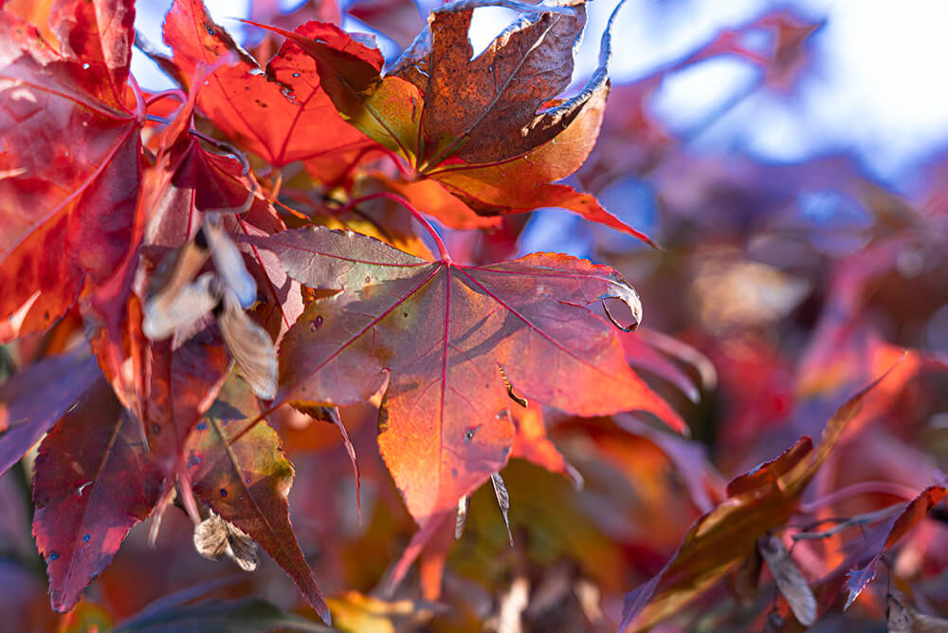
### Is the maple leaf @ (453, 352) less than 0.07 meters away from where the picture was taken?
no

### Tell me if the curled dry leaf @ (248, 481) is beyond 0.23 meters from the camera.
no

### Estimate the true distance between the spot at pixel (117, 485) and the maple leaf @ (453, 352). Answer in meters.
0.072

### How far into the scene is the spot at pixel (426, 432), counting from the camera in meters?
0.154

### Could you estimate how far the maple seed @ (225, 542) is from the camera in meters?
0.162

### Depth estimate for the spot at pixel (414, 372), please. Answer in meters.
0.159

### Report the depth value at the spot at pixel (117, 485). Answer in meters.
0.167

